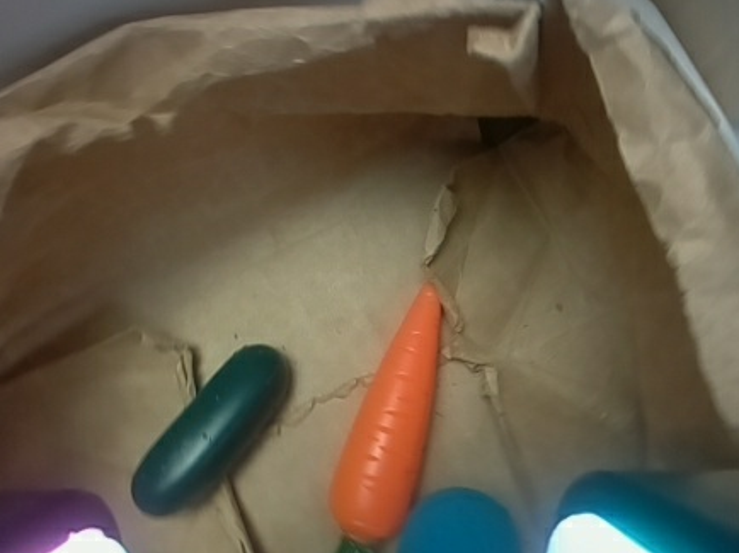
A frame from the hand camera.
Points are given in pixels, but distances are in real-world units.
Straight-line distance, point (x=464, y=188) to point (x=223, y=41): 4 in.
Of point (x=555, y=87) and point (x=508, y=295), the more remote from the camera is point (x=508, y=295).
The estimated depth of point (x=223, y=41) from the camera is 5 in.
Point (x=431, y=472) is at a depth of 8 in.
A string stretched from point (x=240, y=222) to point (x=431, y=472) would measure 5 in.
The depth at point (x=464, y=188) is 8 in.
Measured point to point, point (x=508, y=295) and point (x=535, y=433) are 2 in apart.
